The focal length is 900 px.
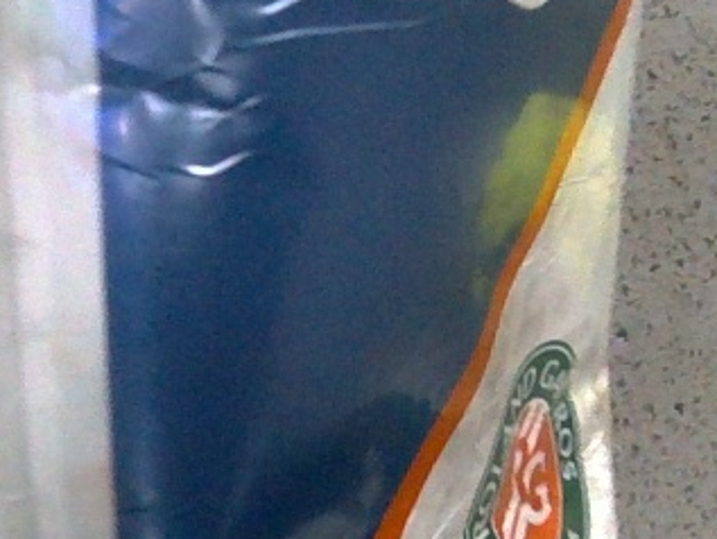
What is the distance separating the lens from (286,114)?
66 mm

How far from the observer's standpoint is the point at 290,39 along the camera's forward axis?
6.7 cm

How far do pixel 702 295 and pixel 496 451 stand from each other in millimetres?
131

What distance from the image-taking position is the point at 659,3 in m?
0.199

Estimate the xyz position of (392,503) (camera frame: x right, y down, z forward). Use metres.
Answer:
(0.003, 0.021, 0.078)

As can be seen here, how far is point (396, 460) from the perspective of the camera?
0.255 feet

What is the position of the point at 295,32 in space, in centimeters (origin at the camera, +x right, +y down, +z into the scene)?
(-0.5, -1.7, 6.7)

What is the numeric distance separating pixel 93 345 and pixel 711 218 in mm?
178

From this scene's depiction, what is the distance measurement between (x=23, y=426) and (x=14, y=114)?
0.068 feet

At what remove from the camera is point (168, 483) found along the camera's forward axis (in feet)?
0.196

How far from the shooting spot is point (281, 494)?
6.6 cm

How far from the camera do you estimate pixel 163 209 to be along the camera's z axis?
61 millimetres

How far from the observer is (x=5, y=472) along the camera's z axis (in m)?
0.058

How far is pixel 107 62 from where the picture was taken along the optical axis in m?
0.060

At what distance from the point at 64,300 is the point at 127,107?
1.3cm

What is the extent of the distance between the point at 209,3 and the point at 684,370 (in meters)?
0.166

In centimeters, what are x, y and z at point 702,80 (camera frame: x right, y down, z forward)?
(7.3, -4.0, 20.7)

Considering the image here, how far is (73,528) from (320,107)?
0.035m
